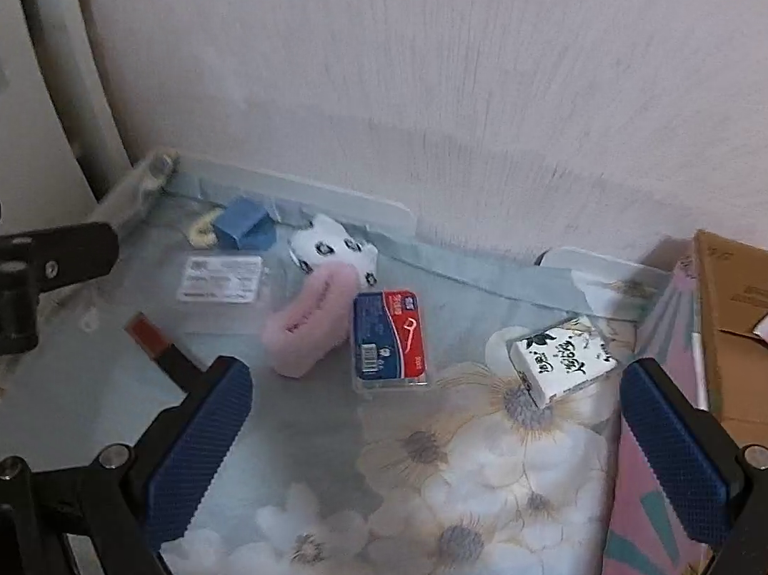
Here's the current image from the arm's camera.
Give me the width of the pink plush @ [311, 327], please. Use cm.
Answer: 4.3 cm
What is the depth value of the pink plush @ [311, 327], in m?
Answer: 0.266 m
